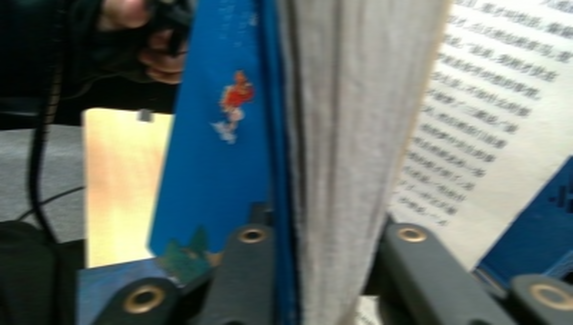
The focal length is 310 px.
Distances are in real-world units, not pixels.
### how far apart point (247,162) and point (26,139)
About 1.565 metres.

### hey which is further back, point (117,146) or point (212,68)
Point (117,146).

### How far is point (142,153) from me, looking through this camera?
Approximately 0.429 metres.

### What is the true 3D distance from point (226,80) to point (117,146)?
It's about 0.333 metres.

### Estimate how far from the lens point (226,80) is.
Point (226,80) sits about 0.159 metres away.

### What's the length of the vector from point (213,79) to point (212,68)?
~0.006 metres

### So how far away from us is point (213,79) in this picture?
It's about 0.163 metres away.

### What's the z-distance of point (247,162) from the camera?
0.159 metres, roughly.

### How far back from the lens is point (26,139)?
1.297 metres from the camera.

